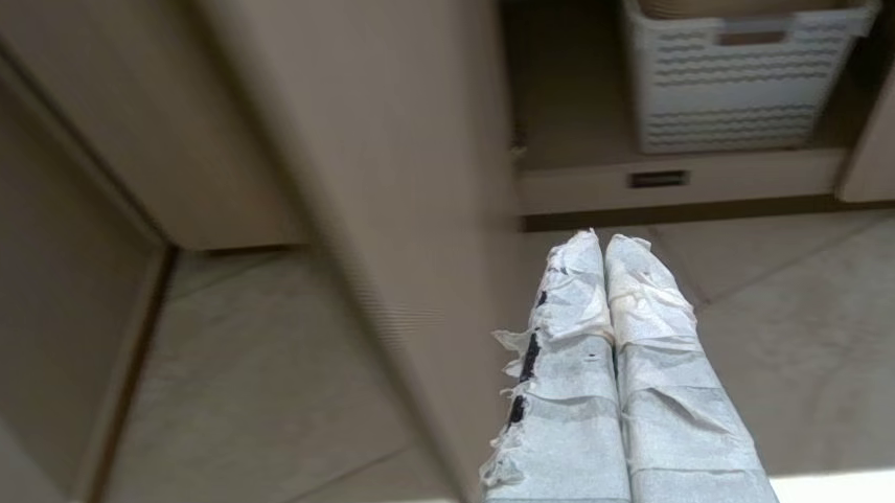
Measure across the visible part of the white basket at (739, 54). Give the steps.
Actual size ≈ 24.3 cm
Opposite edges: (630, 69), (854, 39)
Apparent size = √((854 − 630)² + (69 − 39)²) = 226 px
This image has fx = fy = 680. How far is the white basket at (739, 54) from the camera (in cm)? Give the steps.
Distance from the camera = focal length × actual size ÷ apparent size = 680 × 24.3 ÷ 226 = 73.1 cm
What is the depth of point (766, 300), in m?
0.850
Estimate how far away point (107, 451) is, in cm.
76.8
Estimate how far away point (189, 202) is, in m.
0.804
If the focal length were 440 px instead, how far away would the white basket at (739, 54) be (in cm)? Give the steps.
Distance from the camera = focal length × actual size ÷ apparent size = 440 × 24.3 ÷ 226 = 47.3 cm
